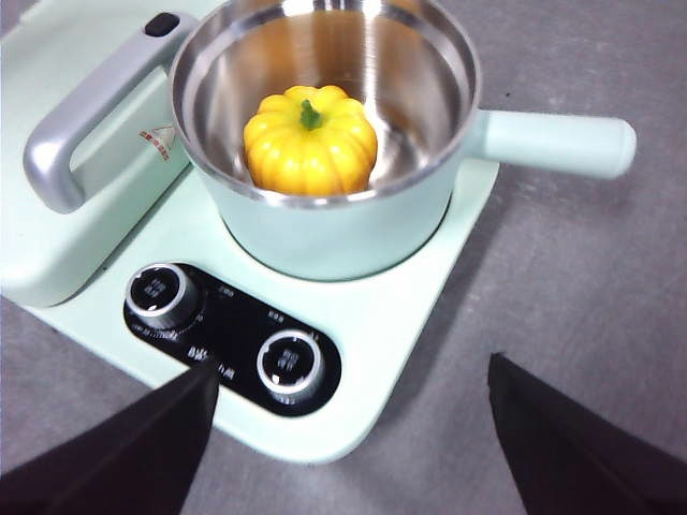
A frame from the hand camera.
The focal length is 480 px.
| camera depth of the spot at <237, 235> | 28.3cm |
| yellow pumpkin pixel | <309, 141> |
